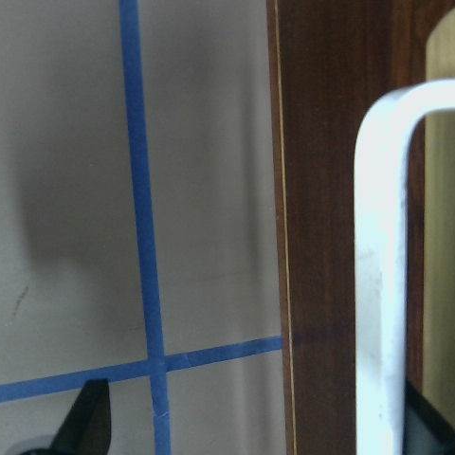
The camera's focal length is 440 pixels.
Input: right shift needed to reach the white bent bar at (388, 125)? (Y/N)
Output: Y
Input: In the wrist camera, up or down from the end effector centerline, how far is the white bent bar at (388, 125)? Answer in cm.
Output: Go 9.0 cm up.
